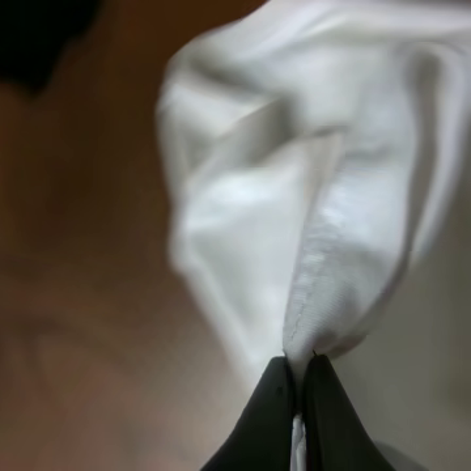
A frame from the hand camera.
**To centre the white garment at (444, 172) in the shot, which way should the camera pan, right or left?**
Right.

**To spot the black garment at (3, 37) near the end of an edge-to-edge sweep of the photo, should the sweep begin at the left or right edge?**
Right.

